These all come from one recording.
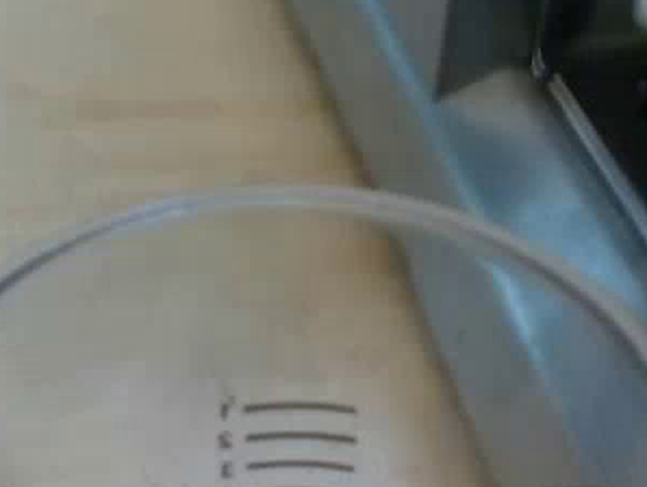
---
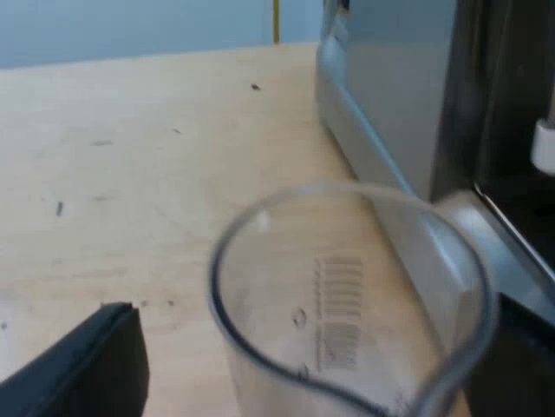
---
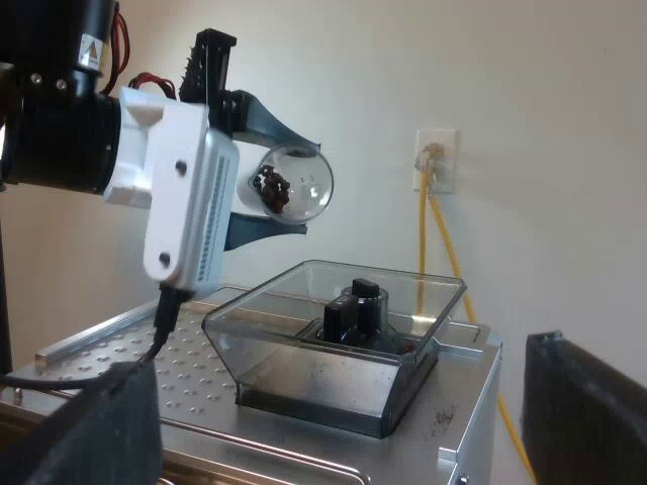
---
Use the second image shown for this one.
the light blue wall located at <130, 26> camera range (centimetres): 88.0
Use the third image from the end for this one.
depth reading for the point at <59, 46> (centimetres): 34.9
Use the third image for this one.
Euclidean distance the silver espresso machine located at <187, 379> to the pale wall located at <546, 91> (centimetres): 92.8
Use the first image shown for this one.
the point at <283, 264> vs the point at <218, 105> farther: point at <218, 105>
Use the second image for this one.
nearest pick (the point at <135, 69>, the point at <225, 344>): point at <225, 344>
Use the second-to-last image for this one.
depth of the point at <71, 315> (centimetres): 23.8
